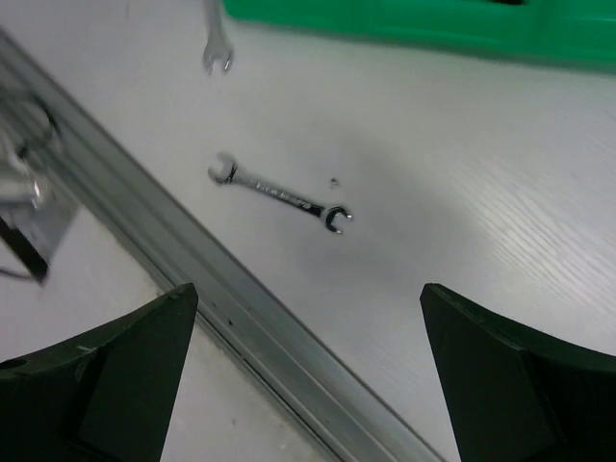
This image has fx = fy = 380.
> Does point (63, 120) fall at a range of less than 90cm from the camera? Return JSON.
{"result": true}
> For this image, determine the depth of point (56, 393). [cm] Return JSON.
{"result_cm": 6.8}
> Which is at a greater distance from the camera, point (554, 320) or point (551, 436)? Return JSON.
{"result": "point (554, 320)"}
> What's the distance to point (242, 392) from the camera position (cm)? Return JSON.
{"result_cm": 36.1}
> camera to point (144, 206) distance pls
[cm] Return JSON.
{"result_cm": 40.1}
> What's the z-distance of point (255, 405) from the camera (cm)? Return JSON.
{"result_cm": 35.7}
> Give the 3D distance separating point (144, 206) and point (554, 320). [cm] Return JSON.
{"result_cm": 38.8}
